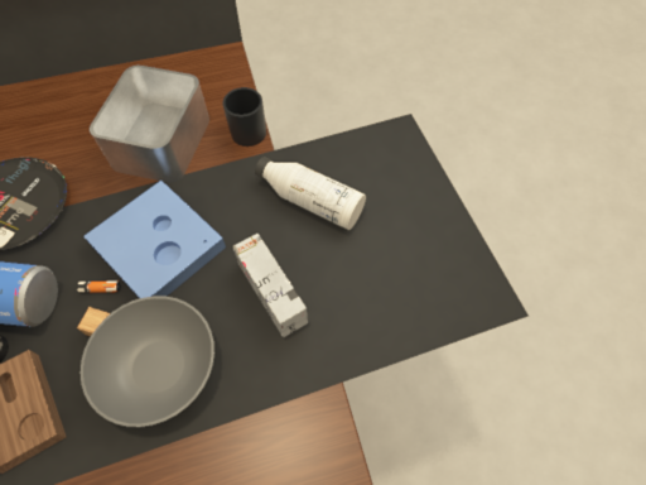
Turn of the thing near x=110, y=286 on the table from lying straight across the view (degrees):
1
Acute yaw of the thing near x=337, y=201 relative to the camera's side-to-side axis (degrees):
30
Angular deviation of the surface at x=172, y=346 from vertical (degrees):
88
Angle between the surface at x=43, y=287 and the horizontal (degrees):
90
